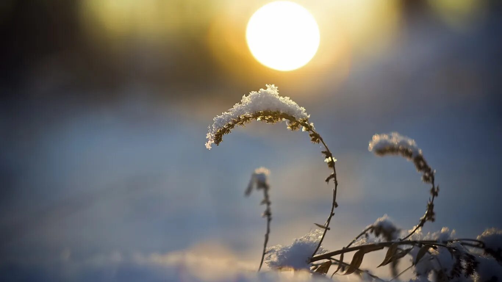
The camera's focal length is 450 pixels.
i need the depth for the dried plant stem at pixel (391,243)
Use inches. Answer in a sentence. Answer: Relative to the camera, the dried plant stem at pixel (391,243) sits at a depth of 10.2in.
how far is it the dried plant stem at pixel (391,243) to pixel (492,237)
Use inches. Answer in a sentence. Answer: In the real scene, the dried plant stem at pixel (391,243) and pixel (492,237) are separated by 3.0in, point to point.
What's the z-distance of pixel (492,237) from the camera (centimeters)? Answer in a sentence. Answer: Pixel (492,237) appears at a camera distance of 28.3cm.
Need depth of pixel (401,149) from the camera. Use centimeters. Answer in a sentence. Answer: In camera coordinates, pixel (401,149) has a depth of 26.7cm.
